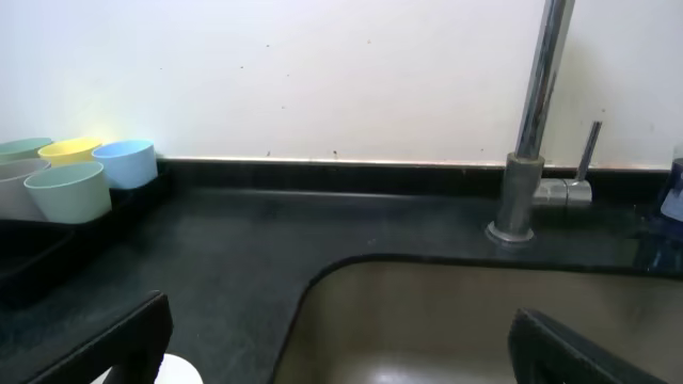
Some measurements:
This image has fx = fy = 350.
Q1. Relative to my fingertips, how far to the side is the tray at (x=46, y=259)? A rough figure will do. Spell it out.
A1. left by two hundred eighty-nine millimetres

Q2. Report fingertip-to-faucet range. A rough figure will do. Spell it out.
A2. three hundred thirty-three millimetres

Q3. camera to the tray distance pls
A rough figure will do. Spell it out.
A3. three hundred thirty-seven millimetres

